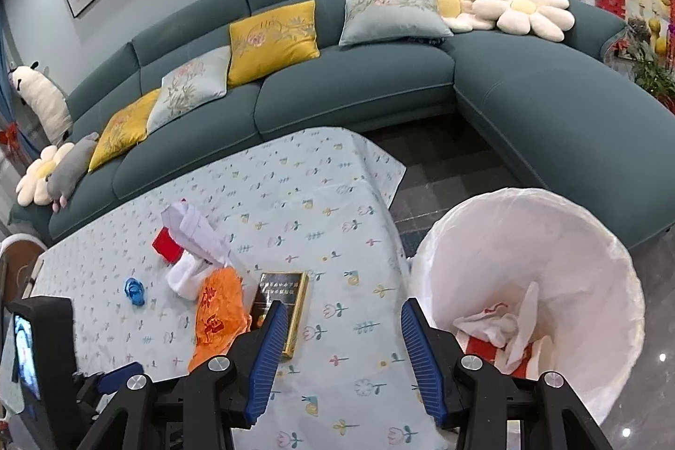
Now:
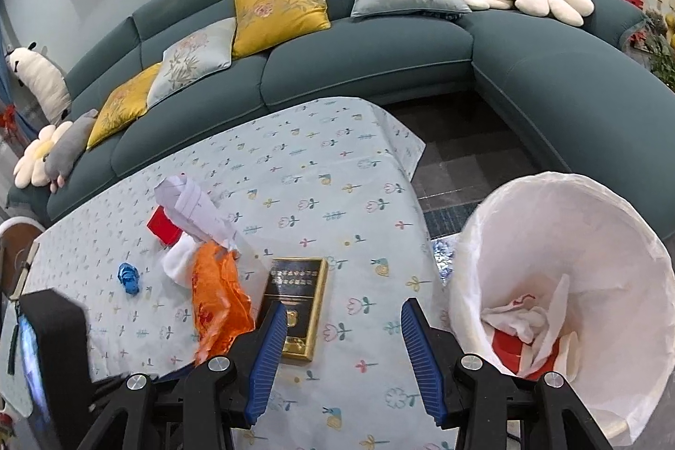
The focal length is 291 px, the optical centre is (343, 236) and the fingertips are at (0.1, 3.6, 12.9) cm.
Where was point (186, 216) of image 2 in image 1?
[188, 236]
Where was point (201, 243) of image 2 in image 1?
[201, 260]
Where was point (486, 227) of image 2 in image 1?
[444, 241]
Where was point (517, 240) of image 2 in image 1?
[481, 252]
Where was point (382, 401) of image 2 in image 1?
[352, 390]
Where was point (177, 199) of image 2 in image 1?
[180, 221]
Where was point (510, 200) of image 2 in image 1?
[468, 216]
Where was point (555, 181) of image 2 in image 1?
[512, 196]
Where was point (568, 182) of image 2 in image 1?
[525, 196]
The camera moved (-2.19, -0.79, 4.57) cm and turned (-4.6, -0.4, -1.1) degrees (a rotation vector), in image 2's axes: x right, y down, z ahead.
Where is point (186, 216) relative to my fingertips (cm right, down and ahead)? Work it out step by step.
Same point in image 1: (188, 236)
Lens distortion: too large to triangulate
Depth ≈ 22.4 cm
Right of the camera ≈ -13.5 cm
Down from the camera ≈ -1.7 cm
From the fingertips = (right, down, depth) − fingertips = (-13.5, -1.7, 22.4) − (0.1, 3.6, 12.9) = (-13.6, -5.3, 9.5) cm
Is that point where the fingertips would close? no
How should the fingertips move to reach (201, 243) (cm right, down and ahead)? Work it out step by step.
Same point in image 1: (201, 260)
Lens distortion: too large to triangulate
Depth ≈ 29.4 cm
Right of the camera ≈ -15.7 cm
Down from the camera ≈ 0.7 cm
From the fingertips = (right, down, depth) − fingertips = (-15.7, 0.7, 29.4) − (0.1, 3.6, 12.9) = (-15.8, -2.9, 16.5) cm
Is that point where the fingertips would close? no
